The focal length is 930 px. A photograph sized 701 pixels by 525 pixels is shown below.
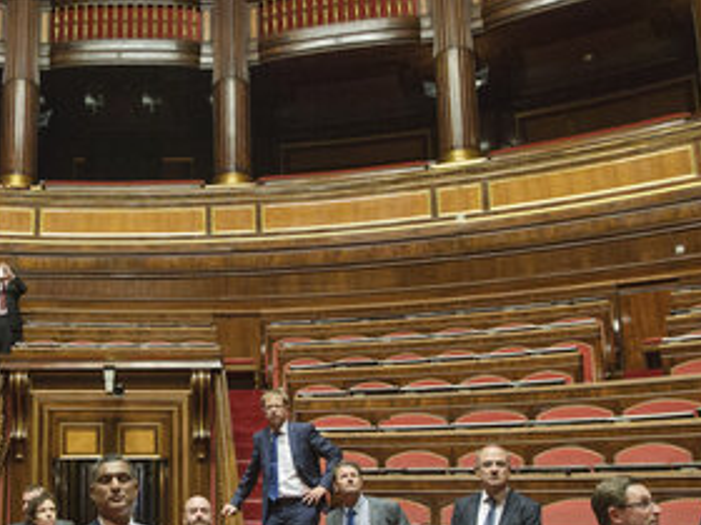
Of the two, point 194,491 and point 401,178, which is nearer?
point 194,491

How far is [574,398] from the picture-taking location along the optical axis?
514cm

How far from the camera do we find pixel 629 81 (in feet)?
35.2

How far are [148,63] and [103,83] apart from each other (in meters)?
1.13

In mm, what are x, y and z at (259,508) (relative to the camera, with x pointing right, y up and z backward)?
(-501, -1336, -4918)

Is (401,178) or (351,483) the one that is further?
(401,178)

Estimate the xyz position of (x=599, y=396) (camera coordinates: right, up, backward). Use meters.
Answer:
(1.22, -0.71, -5.09)

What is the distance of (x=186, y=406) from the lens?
16.3ft

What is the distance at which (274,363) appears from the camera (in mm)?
6749

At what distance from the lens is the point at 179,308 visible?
26.0 ft

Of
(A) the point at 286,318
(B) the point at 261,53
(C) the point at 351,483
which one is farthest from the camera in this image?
(B) the point at 261,53

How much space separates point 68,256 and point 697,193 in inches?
196

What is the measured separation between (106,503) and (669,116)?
365 inches

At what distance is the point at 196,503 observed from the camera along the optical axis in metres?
3.22

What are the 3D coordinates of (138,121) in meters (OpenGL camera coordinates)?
(-2.54, 1.67, -10.90)

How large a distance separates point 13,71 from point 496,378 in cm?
574

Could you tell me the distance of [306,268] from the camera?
815 centimetres

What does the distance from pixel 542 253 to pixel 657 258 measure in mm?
799

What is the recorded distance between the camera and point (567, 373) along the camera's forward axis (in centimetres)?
575

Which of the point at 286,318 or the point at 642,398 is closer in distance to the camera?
the point at 642,398

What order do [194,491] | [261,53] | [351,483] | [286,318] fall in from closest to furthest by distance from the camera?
[351,483], [194,491], [286,318], [261,53]

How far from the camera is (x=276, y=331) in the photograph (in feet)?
24.1

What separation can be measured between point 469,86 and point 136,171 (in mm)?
4007
